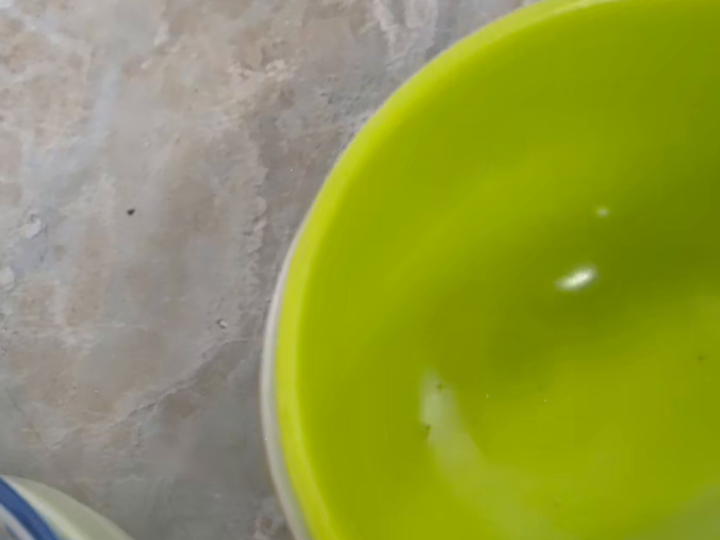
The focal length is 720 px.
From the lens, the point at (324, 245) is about 125 millimetres away.
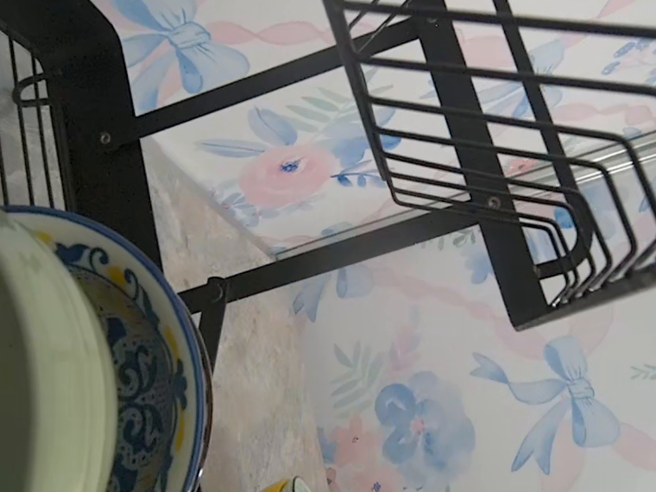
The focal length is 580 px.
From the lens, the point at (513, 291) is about 253 millimetres away.
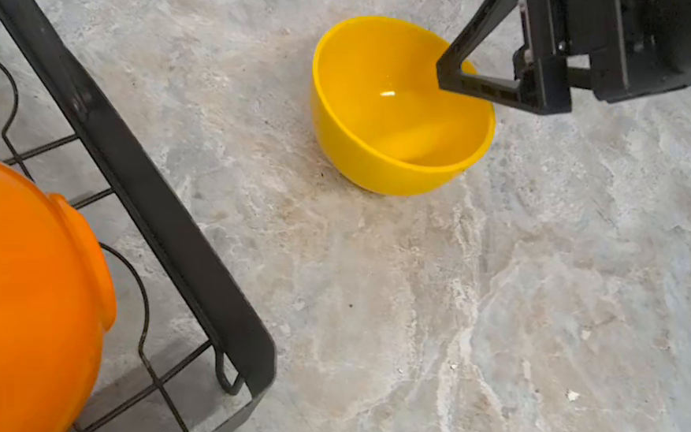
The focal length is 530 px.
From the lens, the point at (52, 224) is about 156 millimetres away.
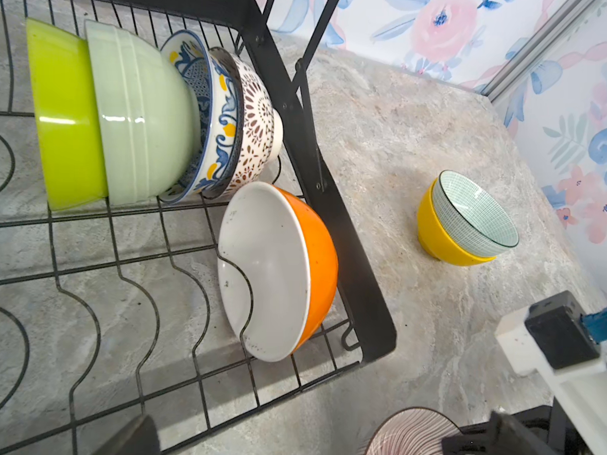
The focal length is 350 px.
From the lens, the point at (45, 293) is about 241 millimetres away.
